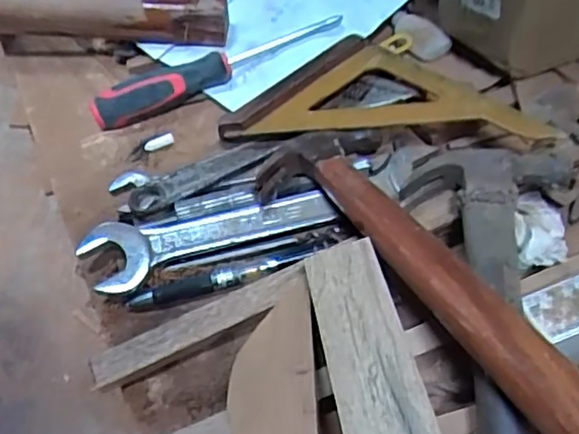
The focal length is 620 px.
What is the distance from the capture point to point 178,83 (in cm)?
48.2

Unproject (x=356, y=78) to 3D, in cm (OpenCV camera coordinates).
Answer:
(5.1, -10.6, 46.8)

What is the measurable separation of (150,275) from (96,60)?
256mm

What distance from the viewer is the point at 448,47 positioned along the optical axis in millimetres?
511

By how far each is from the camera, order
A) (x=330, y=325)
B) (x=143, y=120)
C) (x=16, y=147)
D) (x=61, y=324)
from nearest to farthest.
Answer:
(x=330, y=325)
(x=143, y=120)
(x=61, y=324)
(x=16, y=147)

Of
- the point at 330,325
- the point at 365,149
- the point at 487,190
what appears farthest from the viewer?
the point at 365,149

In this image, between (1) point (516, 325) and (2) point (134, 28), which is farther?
(2) point (134, 28)

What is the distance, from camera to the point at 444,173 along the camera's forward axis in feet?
1.256

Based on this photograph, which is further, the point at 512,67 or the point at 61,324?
the point at 61,324

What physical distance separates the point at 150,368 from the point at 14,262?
1037 millimetres

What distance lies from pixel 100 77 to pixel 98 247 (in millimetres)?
203

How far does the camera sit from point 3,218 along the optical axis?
1.344m

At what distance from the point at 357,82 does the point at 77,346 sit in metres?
0.875

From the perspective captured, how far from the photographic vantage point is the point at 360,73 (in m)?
0.469

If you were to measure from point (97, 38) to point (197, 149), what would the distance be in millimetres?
163

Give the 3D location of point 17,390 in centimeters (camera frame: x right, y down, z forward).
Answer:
(-47.5, 30.3, 107.4)

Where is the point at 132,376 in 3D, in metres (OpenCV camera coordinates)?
(-0.091, 0.093, 0.358)

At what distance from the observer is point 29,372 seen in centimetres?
109.1

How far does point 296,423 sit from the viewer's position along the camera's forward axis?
0.298 meters

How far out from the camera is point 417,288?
312 millimetres

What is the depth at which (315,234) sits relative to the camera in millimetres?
411

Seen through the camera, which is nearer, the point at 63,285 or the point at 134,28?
the point at 134,28

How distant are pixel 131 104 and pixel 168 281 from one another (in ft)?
0.519
